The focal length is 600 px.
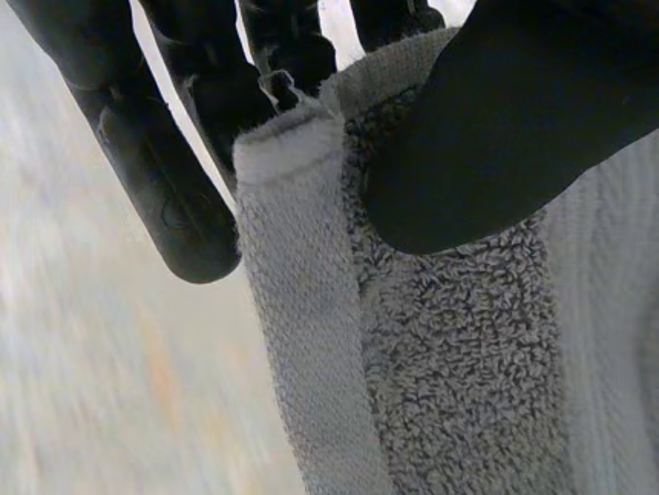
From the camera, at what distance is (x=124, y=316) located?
53.6cm

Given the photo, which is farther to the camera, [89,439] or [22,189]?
[22,189]

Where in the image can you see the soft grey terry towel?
(488,422)

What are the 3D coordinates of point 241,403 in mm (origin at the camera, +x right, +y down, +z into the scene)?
(-74, 132, 506)

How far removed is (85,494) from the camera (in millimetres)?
481

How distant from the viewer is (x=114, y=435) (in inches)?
19.58

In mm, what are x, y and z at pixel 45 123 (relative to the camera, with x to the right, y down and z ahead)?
(-277, -121, 608)

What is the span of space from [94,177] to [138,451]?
0.26 meters

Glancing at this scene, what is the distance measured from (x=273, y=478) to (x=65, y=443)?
174 millimetres

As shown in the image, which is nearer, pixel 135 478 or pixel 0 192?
pixel 135 478

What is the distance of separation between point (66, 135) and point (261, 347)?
28.6cm

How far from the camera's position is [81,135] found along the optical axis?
1.974 ft

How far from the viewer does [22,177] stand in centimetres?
58.8

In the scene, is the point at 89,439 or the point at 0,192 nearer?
the point at 89,439

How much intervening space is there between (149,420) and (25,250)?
19.9cm

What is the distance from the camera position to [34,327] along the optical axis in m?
0.54

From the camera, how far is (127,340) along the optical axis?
52.8 centimetres

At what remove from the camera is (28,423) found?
0.51 metres
